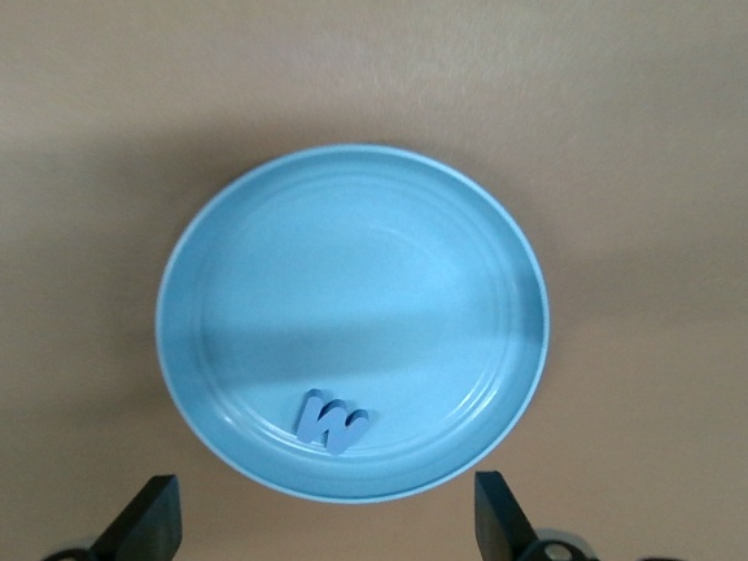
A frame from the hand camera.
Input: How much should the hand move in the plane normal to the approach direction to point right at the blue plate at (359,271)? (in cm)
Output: Move 1.1 cm to the right and 6.2 cm up.
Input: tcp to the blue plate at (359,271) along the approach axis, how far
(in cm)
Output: Roughly 10.5 cm.
